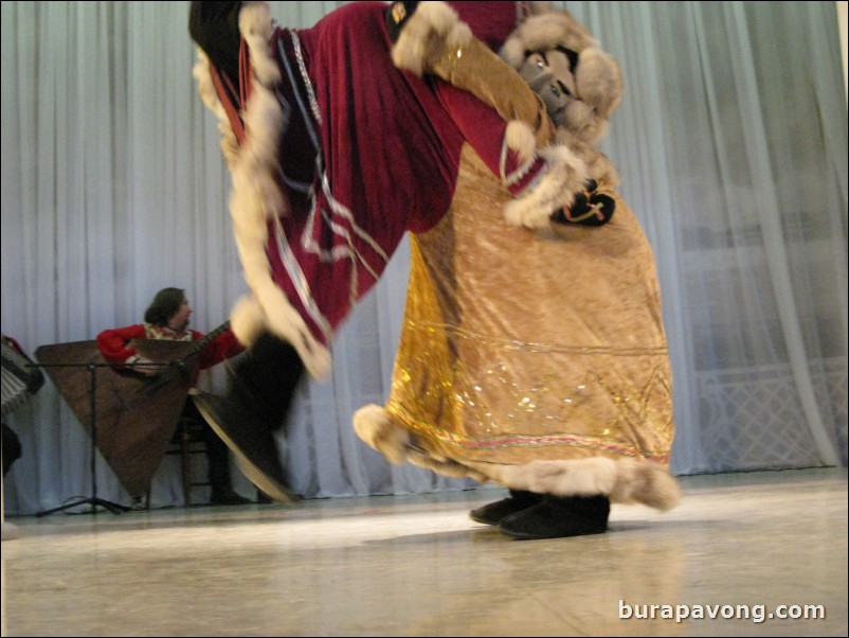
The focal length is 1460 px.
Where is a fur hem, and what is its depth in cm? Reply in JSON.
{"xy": [531, 474], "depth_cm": 364.5}
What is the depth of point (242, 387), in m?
3.684
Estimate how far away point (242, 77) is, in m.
3.850
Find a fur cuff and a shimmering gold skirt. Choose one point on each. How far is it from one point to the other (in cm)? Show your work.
Fur cuff: pixel (548, 189), depth ≈ 364.6 cm
Shimmering gold skirt: pixel (529, 347), depth ≈ 378.2 cm
Offset in the image plane ≈ 39.9 cm
Depth offset = 378.2 − 364.6 = 13.6 cm
Straight-line distance = √(offset in the image plane² + depth offset²) = √(39.9² + 13.6²) = 42.2 cm
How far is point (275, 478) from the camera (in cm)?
357.9
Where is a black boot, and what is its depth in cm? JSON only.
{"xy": [256, 412], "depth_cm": 365.8}
